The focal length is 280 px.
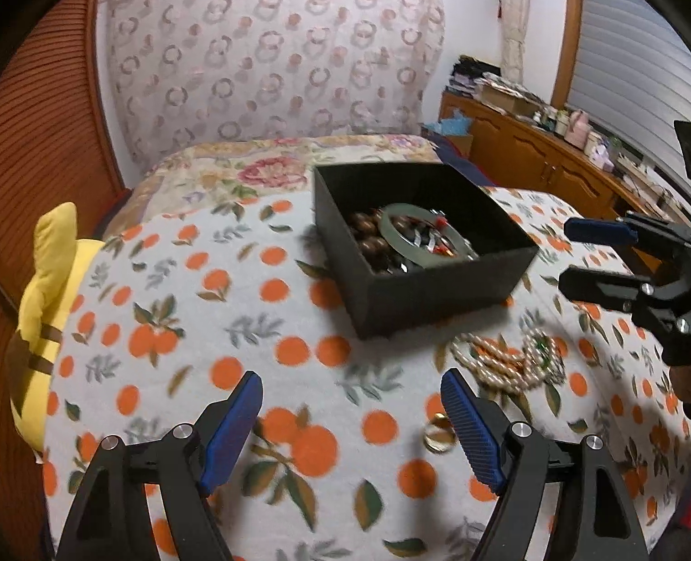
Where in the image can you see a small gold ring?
[440,439]

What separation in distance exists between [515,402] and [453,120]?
1927mm

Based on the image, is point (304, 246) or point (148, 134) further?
point (148, 134)

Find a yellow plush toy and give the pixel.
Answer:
(47, 282)

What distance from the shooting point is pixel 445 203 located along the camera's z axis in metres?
0.250

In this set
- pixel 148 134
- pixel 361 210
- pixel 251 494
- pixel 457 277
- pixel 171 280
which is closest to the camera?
pixel 251 494

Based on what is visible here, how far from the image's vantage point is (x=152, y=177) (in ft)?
2.870

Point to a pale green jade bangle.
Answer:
(400, 216)

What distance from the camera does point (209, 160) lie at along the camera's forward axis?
1.007m

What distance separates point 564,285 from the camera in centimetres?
11.0

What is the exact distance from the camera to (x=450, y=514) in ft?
0.319

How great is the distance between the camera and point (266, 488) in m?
0.106

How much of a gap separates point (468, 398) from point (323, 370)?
0.289ft

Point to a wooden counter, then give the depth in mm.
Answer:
(535,145), 1157 mm

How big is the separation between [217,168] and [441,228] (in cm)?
103.9

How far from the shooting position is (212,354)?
0.511 feet

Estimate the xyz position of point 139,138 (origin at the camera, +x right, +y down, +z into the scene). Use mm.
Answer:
(-1455, -1037, 1400)

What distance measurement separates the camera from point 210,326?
169mm

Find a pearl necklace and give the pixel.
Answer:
(504,355)

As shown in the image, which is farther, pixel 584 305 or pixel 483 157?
pixel 483 157

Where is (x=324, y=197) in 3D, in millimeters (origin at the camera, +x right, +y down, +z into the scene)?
(-14, -57, 185)

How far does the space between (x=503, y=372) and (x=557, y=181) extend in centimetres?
147.9

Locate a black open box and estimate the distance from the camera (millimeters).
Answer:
(444, 286), 149 millimeters
